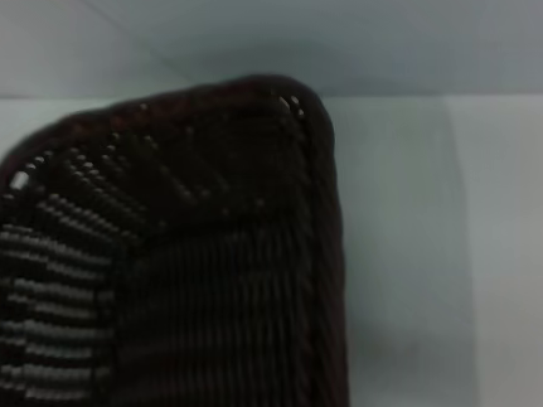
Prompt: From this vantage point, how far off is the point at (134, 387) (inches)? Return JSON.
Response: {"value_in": 18.4}

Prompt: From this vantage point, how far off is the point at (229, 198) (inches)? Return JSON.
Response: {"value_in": 18.5}

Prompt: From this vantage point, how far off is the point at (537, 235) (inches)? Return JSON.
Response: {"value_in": 16.1}

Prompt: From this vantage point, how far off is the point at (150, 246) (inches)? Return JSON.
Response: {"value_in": 19.6}

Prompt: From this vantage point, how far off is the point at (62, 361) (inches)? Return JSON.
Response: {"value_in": 18.3}

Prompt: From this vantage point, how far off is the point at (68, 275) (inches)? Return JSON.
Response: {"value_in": 18.9}

